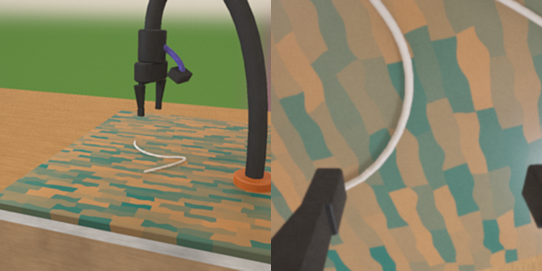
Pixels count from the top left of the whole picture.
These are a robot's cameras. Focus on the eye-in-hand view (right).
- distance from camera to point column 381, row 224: 29.4 cm
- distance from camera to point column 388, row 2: 19.5 cm
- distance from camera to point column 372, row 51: 21.3 cm
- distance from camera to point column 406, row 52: 20.7 cm
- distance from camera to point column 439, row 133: 24.3 cm
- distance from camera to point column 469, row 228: 29.4 cm
